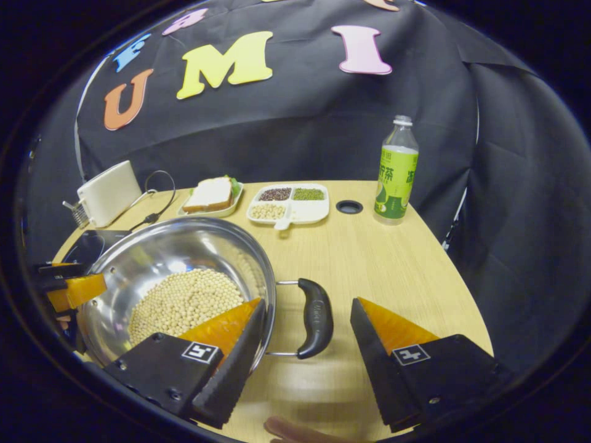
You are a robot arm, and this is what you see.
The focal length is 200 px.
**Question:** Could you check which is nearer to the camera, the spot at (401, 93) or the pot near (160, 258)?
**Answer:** the pot near (160, 258)

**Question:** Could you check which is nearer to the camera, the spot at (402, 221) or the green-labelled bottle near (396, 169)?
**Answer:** the green-labelled bottle near (396, 169)

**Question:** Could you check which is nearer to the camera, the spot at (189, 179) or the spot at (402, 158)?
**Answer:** the spot at (402, 158)

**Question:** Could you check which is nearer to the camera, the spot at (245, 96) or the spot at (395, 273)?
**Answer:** the spot at (395, 273)

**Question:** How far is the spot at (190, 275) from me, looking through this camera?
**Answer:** 23.9cm

